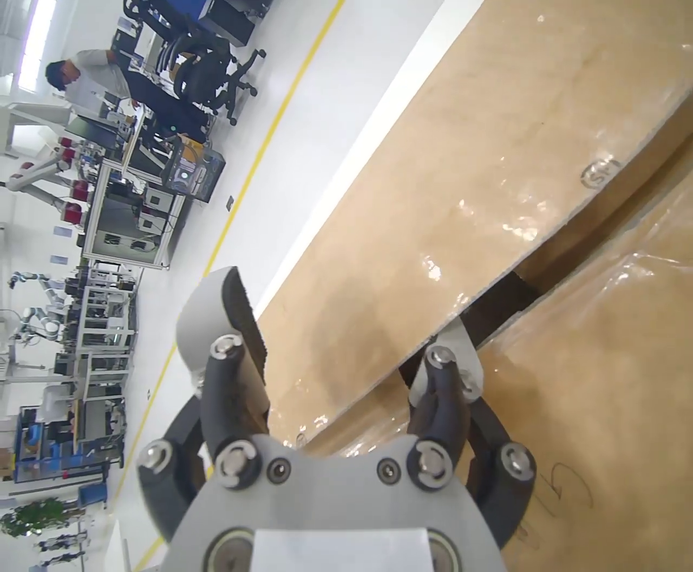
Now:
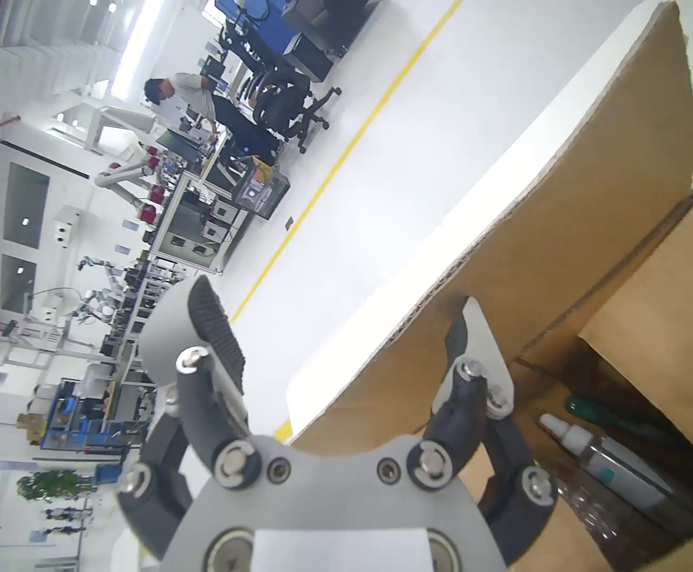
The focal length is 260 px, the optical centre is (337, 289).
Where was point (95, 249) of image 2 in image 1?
[27, 264]
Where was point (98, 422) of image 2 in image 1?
[69, 444]
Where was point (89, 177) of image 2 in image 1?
[5, 185]
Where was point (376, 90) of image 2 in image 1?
[300, 48]
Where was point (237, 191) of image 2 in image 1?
[167, 174]
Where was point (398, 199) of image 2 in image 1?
[334, 161]
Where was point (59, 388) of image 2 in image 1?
[20, 417]
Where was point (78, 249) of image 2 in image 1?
[10, 266]
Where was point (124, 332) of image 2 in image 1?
[75, 347]
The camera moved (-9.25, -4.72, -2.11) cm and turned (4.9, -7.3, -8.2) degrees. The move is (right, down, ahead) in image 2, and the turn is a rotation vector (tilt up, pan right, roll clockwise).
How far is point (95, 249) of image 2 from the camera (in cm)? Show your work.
Same point in image 1: (27, 264)
Lens distortion: too large to triangulate
Depth by eye ≈ 513.9 cm
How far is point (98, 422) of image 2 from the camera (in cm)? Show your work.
Same point in image 1: (69, 444)
Lens distortion: too large to triangulate
Depth by eye ≈ 449.6 cm
